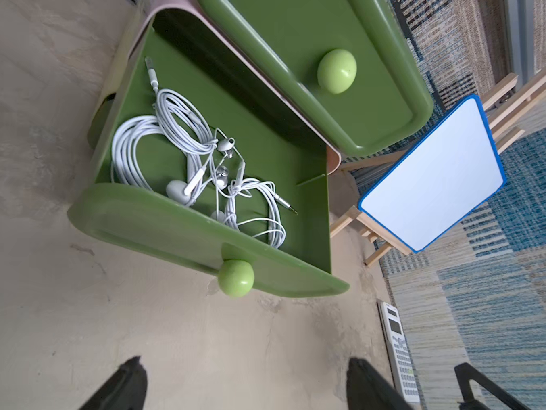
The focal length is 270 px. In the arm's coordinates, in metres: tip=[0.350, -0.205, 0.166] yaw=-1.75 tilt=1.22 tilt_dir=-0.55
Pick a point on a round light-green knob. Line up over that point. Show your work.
Round light-green knob: pixel (338, 63)
Spot straight below the gripper: (97, 394)
Offset right in the image: about 0.022 m
Offset up in the image: about 0.148 m
Image right, in the arm's axes = (cos(yaw), sin(yaw)) = (cos(-1.75), sin(-1.75)) = (-0.178, -0.984)
Image up, in the arm's axes = (-sin(yaw), cos(yaw)) = (0.984, -0.178)
Move = offset right * image right + offset up * image up = 0.022 * (-0.178, -0.984) + 0.148 * (0.984, -0.178) = (0.142, -0.048) m
Goal = tip + move = (0.350, -0.205) + (0.142, -0.048) = (0.492, -0.253) m
Length of the move = sqrt(0.142^2 + (-0.048)^2) = 0.150 m
Already lined up (within 0.02 m)? 0.150 >= 0.02, so no
